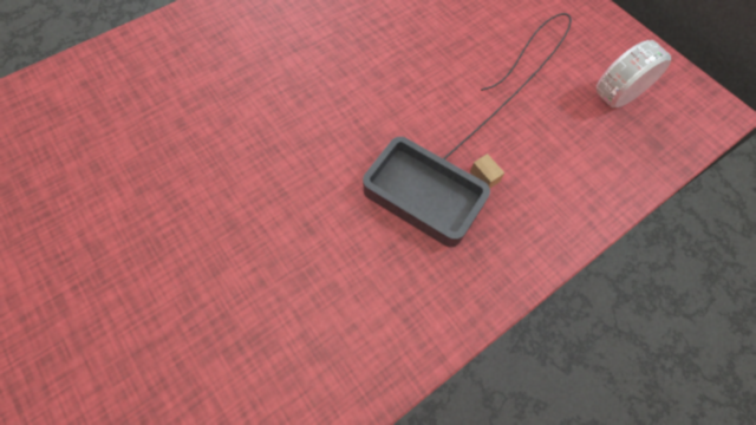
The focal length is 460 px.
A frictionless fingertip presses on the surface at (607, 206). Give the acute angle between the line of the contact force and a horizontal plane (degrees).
90

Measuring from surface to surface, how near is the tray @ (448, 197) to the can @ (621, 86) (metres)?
0.208

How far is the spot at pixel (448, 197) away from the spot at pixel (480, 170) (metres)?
0.050

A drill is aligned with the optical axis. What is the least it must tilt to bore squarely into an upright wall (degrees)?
65

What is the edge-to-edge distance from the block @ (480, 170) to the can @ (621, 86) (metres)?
0.178

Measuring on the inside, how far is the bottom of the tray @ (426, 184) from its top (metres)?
0.020

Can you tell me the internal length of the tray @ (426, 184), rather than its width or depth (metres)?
0.118

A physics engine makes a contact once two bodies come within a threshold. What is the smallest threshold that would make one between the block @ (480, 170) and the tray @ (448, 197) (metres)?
0.008

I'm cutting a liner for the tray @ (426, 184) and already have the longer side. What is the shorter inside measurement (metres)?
0.068

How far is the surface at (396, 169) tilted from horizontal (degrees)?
0

